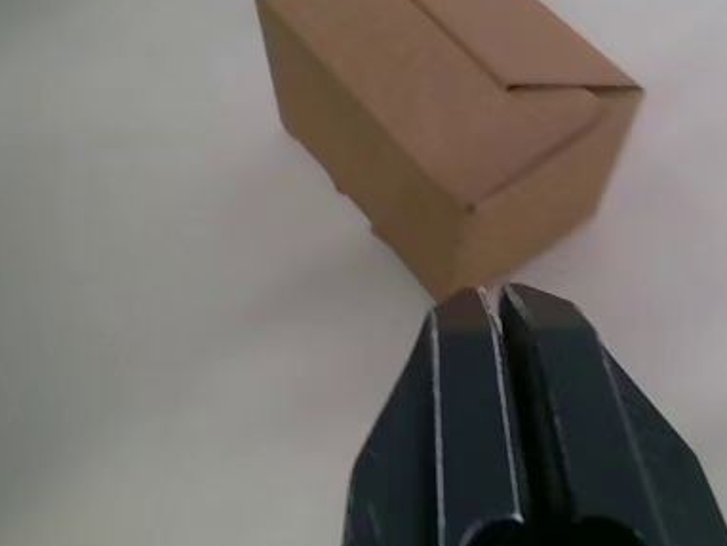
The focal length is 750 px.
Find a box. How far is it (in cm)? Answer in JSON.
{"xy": [451, 103], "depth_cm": 19.3}
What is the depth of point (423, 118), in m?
0.190
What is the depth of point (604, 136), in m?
0.199
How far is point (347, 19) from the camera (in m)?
0.206
